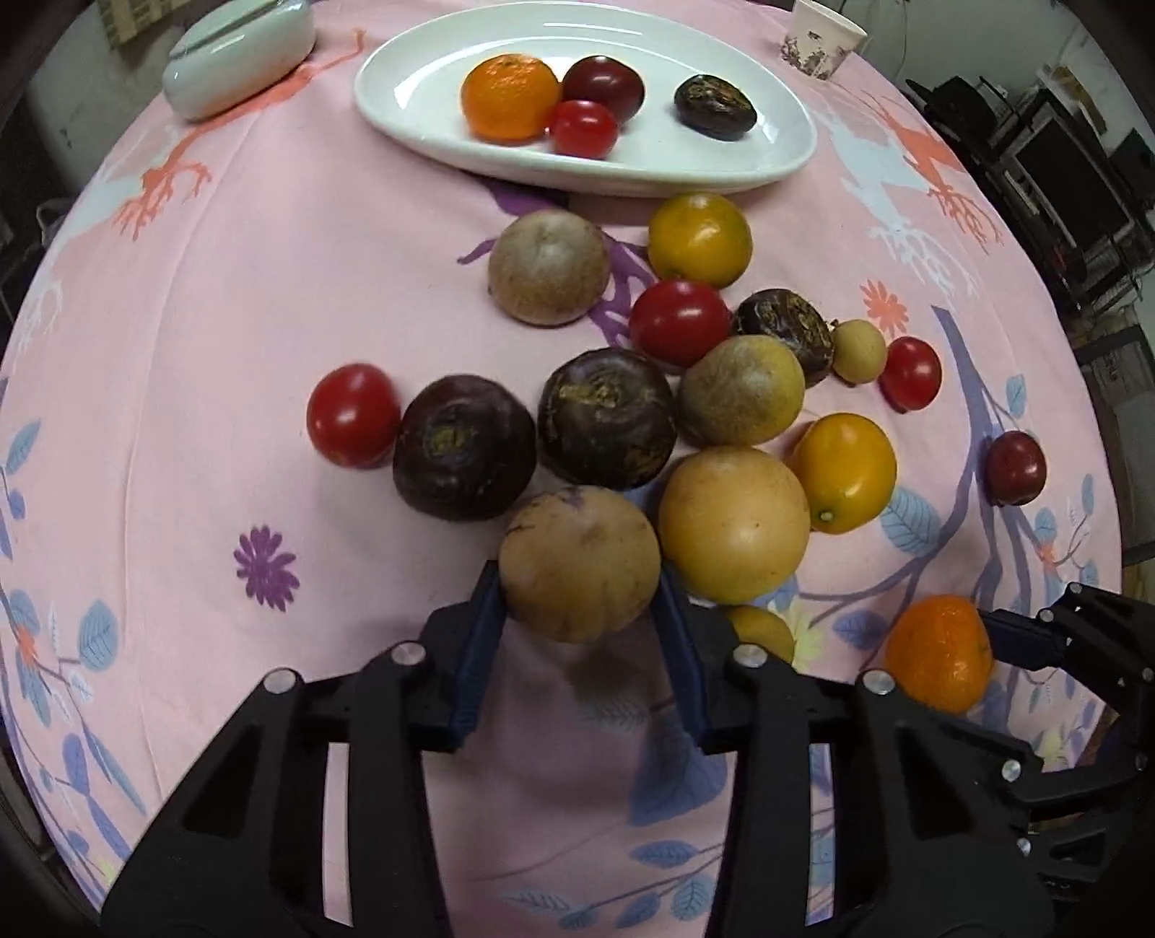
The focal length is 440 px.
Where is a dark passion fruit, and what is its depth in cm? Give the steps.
Location: (467, 447)
Edge pixels: (448, 519), (485, 378)
Apparent size = √((485 - 448)² + (519 - 378)²) = 146 px
True size ≈ 4.0 cm
Distance = focal length · true size / apparent size = 440 · 4.0 / 146 = 12.1 cm
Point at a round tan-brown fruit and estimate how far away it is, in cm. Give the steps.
Location: (579, 558)
Edge pixels: (503, 586), (657, 542)
Apparent size = √((657 - 503)² + (586 - 542)²) = 160 px
True size ≈ 4.0 cm
Distance = focal length · true size / apparent size = 440 · 4.0 / 160 = 11.0 cm
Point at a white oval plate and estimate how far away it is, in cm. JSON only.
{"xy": [655, 157], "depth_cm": 17.5}
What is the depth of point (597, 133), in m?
0.150
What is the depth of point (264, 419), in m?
0.125
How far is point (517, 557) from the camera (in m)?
0.105
